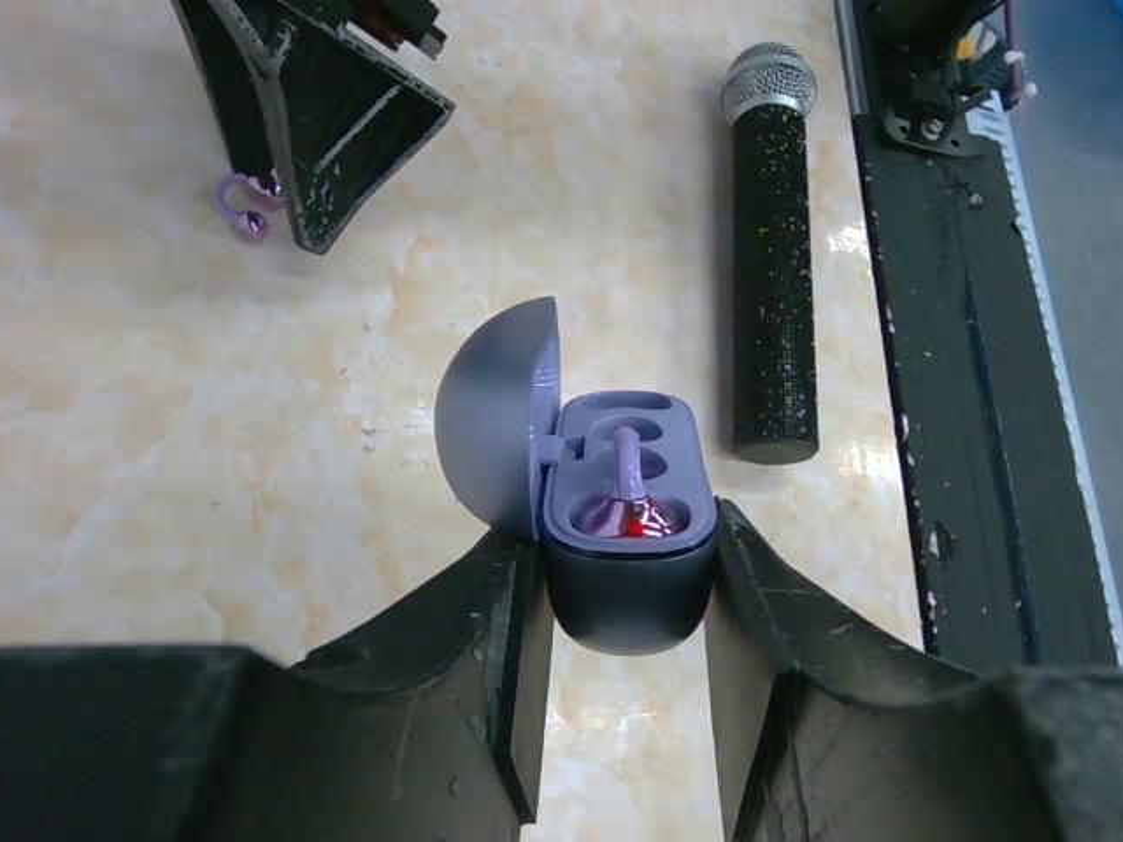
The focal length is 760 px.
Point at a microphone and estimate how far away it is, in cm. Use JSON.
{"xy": [771, 78], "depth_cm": 39.5}
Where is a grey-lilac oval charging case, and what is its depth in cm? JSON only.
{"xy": [523, 446], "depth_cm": 10.9}
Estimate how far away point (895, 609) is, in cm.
36.7
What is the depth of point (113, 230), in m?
0.299
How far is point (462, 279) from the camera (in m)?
0.345
